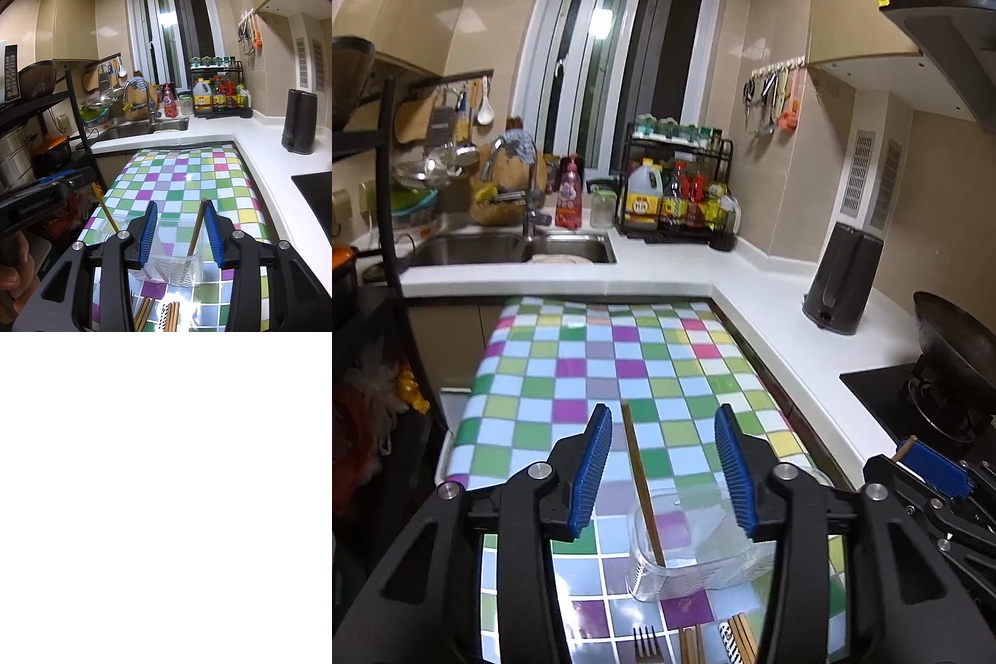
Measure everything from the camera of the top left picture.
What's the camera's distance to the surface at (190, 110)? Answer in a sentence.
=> The estimated depth of the surface at (190, 110) from the camera is 118.0 cm.
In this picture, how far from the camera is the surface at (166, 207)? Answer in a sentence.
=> By my estimate, the surface at (166, 207) is 43.6 cm from the camera.
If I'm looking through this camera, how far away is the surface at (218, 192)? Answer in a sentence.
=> From where the picture was taken, the surface at (218, 192) is about 44.4 cm away.
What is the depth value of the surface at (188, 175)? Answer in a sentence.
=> From the viewpoint of this photo, the surface at (188, 175) is 54.9 cm away.
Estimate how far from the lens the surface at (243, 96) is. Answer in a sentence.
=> The estimated depth of the surface at (243, 96) from the camera is 86.6 cm.
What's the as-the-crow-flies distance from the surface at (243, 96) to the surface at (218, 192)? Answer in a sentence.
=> The actual distance between the surface at (243, 96) and the surface at (218, 192) is close to 76.3 cm.
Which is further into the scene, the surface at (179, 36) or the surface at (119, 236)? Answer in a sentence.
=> Of the pair the surface at (179, 36) and the surface at (119, 236), the one farther out is the surface at (179, 36).
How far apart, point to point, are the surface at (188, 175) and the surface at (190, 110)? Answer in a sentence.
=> A string stretched from the surface at (188, 175) to the surface at (190, 110) would measure 79.8 cm.
